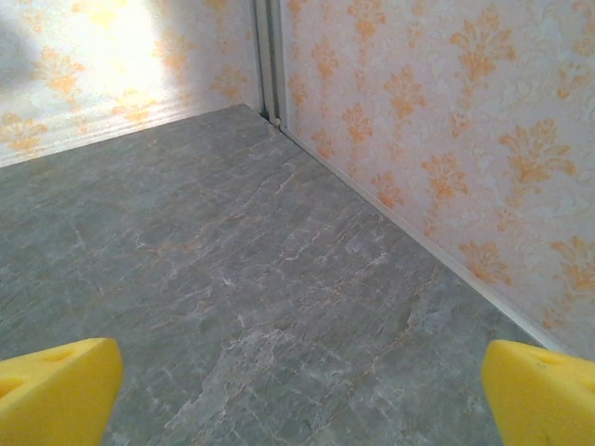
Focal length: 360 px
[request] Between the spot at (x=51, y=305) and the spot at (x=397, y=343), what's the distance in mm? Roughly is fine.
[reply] Best guess: 278 mm.
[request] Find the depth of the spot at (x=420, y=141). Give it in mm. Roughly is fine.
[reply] 370 mm.
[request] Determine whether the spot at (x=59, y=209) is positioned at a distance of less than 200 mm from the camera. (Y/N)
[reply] N
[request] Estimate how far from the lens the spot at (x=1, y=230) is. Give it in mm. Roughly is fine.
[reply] 367 mm from the camera.
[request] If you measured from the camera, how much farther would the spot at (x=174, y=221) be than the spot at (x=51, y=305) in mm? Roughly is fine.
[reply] 75 mm more distance.
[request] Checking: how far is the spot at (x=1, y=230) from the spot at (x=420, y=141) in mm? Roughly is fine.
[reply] It's about 437 mm.
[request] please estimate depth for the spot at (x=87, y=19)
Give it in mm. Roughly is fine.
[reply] Approximately 427 mm.
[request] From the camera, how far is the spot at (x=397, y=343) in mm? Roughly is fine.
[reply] Maybe 263 mm.
